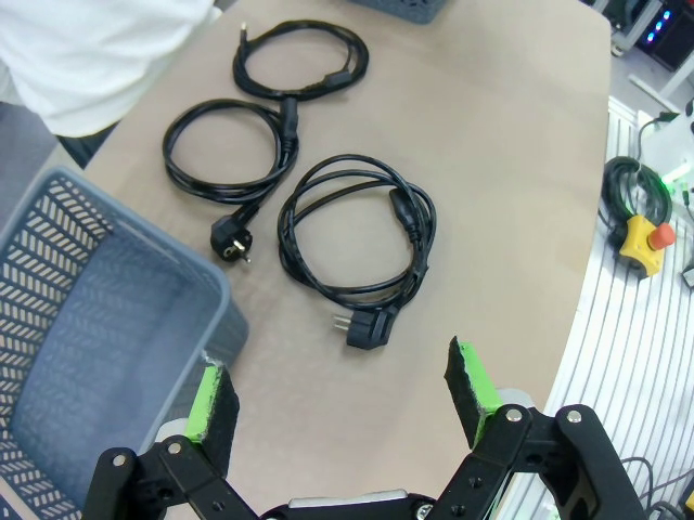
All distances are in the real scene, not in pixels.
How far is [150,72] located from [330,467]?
20.94 inches

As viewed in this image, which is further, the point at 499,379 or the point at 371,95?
the point at 371,95

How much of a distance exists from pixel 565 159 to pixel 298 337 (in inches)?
15.49

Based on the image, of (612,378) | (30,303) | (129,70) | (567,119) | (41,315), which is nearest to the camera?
(30,303)

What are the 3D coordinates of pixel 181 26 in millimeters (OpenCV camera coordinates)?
(-236, -338, 448)

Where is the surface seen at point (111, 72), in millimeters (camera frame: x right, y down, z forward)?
(-316, -258, 411)

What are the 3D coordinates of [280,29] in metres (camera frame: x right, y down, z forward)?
(-0.095, -0.325, 0.469)

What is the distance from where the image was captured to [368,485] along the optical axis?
1.061ft

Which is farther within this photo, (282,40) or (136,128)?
(282,40)

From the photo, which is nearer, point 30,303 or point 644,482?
point 30,303

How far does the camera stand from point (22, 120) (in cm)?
121.3

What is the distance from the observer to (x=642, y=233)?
52.1cm

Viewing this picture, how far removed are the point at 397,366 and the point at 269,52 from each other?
1.404 ft

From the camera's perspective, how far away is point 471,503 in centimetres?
6.9

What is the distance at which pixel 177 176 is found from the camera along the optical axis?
39.3 centimetres

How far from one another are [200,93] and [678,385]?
894mm

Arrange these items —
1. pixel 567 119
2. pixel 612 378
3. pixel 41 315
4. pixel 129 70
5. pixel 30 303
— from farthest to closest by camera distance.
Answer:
pixel 612 378 → pixel 567 119 → pixel 129 70 → pixel 41 315 → pixel 30 303

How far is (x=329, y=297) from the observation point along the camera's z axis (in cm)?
36.5

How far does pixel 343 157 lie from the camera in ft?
1.31

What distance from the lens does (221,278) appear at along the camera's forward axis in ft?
0.80

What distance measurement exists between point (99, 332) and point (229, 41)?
41.8 centimetres

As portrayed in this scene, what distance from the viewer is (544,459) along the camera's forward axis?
90 millimetres

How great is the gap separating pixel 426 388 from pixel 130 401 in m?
0.29
